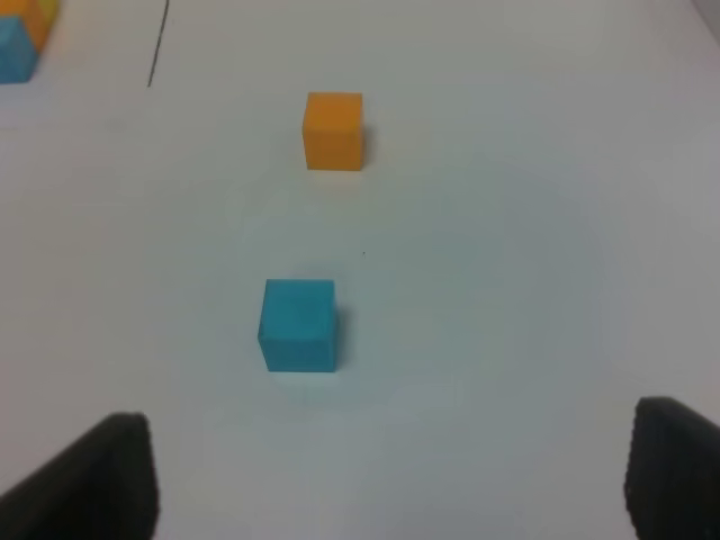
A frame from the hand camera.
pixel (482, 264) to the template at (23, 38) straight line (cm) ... 43
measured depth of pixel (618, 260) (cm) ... 45
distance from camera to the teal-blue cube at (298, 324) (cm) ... 37
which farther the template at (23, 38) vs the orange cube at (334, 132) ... template
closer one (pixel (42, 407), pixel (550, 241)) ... pixel (42, 407)
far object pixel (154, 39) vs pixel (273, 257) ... pixel (154, 39)
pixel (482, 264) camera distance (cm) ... 45
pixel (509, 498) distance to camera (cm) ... 36
